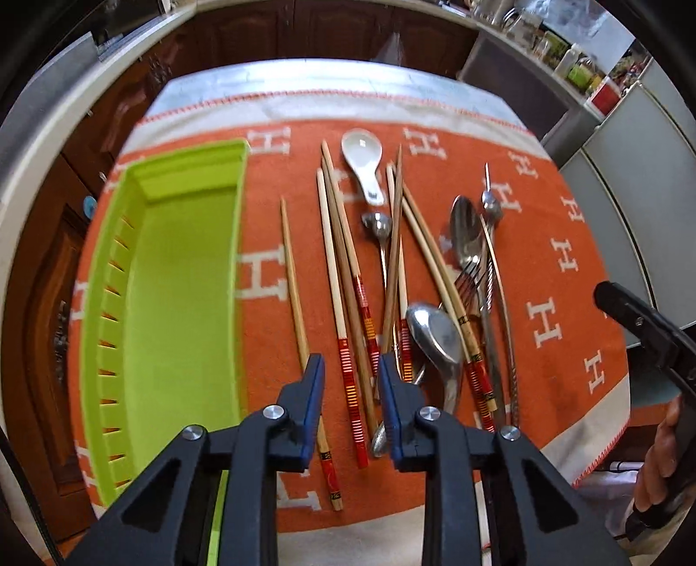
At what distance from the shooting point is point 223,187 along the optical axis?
0.196m

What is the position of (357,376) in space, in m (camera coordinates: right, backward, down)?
(0.007, -0.170, 0.053)

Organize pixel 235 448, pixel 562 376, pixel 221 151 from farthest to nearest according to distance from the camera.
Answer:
pixel 562 376, pixel 221 151, pixel 235 448

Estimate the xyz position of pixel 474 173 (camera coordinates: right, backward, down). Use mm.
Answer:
(145, -256, -139)

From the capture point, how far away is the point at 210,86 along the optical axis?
26.3cm

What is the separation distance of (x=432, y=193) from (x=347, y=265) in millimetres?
118

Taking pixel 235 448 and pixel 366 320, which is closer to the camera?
pixel 235 448

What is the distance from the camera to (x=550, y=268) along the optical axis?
0.231 m

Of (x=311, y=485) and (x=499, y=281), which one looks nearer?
(x=311, y=485)

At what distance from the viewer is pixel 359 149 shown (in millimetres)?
226

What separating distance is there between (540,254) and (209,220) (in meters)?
0.326

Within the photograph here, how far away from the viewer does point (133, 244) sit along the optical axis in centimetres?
17.0

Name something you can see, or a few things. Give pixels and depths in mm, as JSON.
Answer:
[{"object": "white ceramic spoon", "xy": [363, 160], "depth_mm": 221}, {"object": "empty green tray", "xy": [173, 278], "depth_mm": 170}, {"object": "orange cloth", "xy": [565, 278], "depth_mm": 231}, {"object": "lone plain chopstick", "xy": [292, 283], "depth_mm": 182}, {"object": "red-banded chopstick", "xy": [344, 348], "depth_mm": 173}]

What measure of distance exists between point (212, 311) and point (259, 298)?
0.035 meters

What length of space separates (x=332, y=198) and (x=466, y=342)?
0.507ft

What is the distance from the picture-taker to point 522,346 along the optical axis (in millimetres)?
195

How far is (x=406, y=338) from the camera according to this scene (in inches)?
7.11

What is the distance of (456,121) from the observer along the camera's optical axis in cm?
29.2
